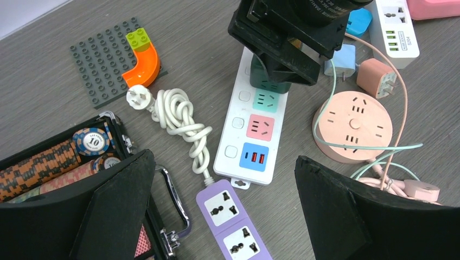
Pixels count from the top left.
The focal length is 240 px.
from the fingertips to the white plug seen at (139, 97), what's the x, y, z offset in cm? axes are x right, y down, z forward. -12.1, -6.4, 17.2
